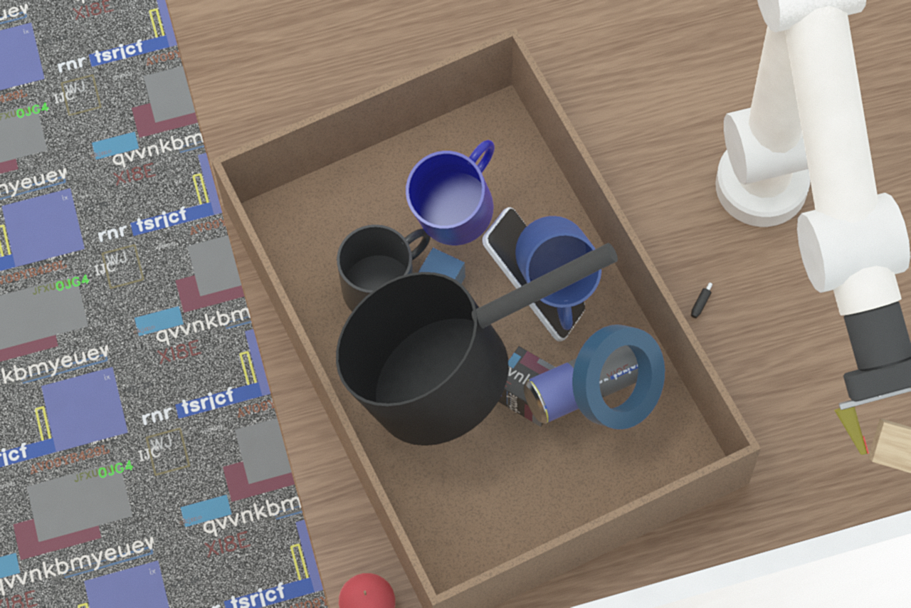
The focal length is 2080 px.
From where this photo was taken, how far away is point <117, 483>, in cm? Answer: 334
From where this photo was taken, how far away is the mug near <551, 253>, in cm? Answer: 241
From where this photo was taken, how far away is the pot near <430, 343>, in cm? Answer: 237
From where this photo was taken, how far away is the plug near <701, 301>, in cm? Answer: 247
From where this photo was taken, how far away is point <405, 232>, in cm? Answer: 253
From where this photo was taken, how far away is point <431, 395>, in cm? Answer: 222
